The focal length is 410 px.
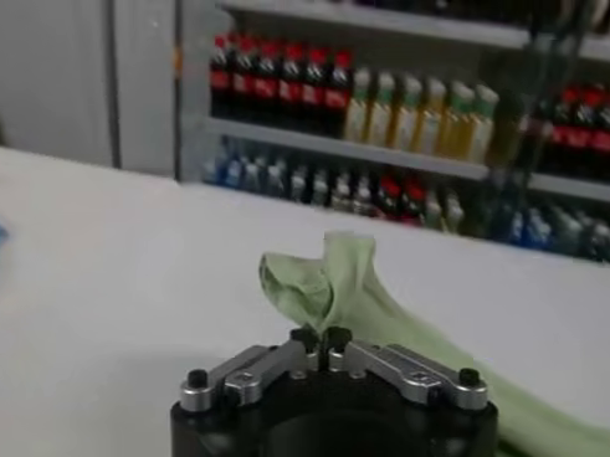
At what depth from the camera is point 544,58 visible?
0.993m

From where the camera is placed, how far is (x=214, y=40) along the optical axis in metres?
1.196

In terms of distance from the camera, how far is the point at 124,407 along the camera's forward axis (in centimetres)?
26.2

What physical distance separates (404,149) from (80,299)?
1.041 m

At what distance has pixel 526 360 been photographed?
1.171ft

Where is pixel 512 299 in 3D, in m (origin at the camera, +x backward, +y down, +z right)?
(-0.439, 0.076, 0.221)

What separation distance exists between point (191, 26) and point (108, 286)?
3.318 ft

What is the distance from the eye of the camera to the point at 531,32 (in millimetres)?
1057

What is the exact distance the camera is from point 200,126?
1260 mm

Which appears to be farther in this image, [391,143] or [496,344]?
[391,143]

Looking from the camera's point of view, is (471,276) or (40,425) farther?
(471,276)

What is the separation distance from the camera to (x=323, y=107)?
120.2 cm

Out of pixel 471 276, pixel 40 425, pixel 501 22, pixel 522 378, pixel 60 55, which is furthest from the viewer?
pixel 60 55

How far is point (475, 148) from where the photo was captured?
1185mm

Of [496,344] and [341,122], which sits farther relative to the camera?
[341,122]

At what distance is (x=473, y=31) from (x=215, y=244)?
97.2cm

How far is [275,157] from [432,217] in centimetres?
56.4

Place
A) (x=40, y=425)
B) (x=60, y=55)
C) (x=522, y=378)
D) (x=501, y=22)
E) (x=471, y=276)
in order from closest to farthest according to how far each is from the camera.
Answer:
(x=40, y=425) < (x=522, y=378) < (x=471, y=276) < (x=501, y=22) < (x=60, y=55)

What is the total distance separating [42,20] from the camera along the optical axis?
1805 millimetres

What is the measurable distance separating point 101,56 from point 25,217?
66.61 inches

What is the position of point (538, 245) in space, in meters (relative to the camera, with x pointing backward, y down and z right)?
(-1.249, 0.051, 0.705)

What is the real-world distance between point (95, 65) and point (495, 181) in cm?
175.8

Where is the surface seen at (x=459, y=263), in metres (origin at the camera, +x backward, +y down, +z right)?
(-0.491, 0.042, 0.183)
